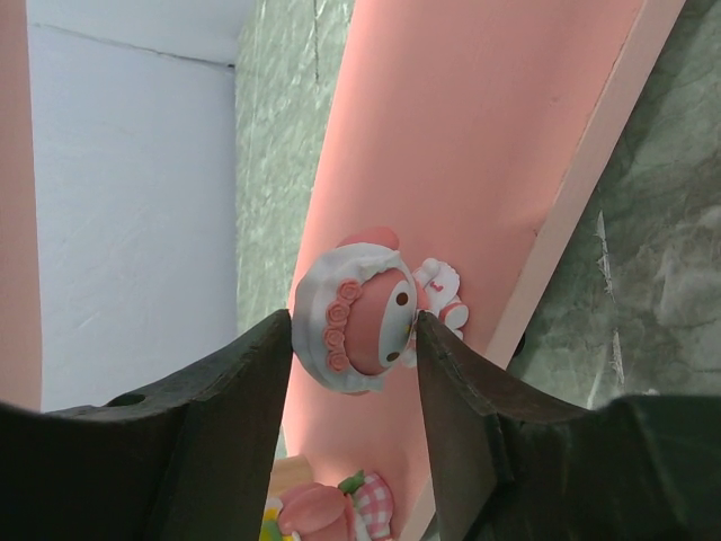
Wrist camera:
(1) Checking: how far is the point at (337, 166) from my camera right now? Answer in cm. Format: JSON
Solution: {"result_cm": 26.2}
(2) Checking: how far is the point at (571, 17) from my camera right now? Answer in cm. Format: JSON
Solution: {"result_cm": 13.0}
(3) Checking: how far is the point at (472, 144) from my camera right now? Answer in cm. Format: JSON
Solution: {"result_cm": 16.4}
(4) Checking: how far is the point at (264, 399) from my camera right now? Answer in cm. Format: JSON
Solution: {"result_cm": 11.1}
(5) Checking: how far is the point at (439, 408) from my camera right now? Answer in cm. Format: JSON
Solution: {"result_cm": 9.7}
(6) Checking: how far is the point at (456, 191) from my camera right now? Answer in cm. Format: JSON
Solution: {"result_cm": 17.1}
